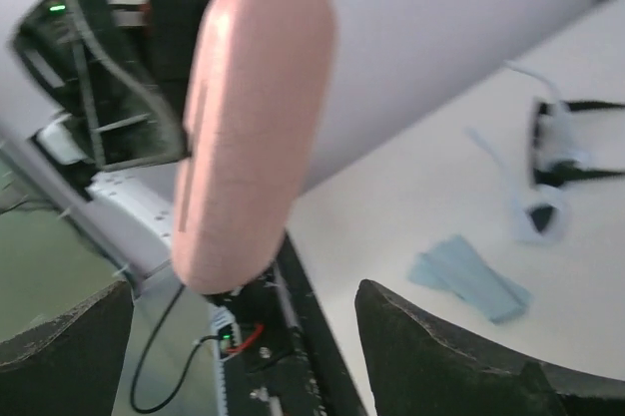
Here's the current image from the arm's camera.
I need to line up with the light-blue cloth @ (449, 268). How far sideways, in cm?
Probably 23.2 cm right.
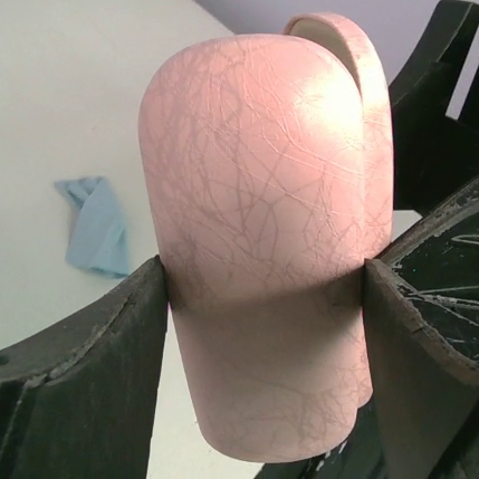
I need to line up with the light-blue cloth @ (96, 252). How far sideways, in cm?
Probably 17.2 cm left.
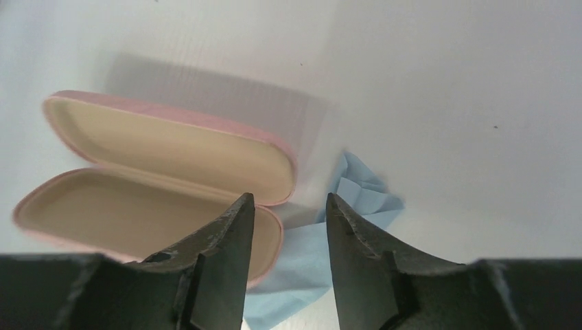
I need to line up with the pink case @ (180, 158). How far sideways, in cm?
Probably 7.0 cm left.
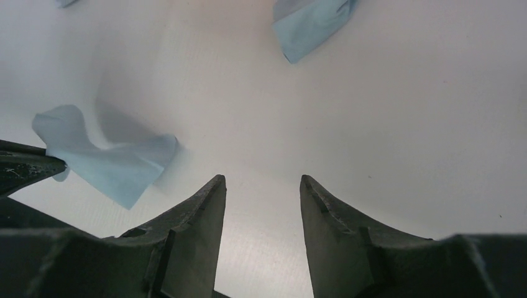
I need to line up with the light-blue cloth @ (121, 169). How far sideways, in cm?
Probably 11.7 cm left.
